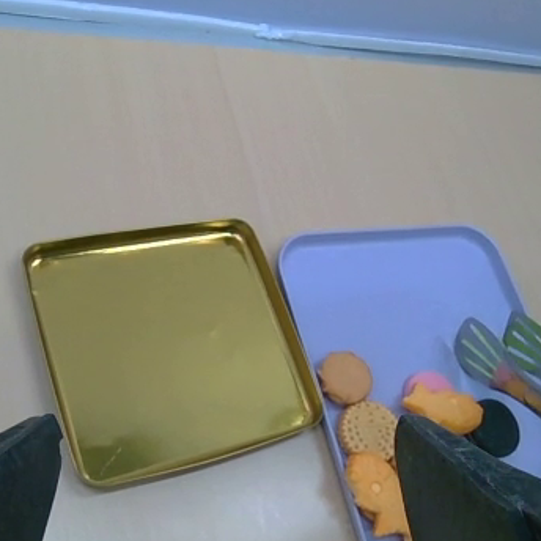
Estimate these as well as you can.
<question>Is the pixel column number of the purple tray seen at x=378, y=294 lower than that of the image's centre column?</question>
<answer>no</answer>
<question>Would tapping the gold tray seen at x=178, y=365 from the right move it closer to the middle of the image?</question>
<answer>no</answer>
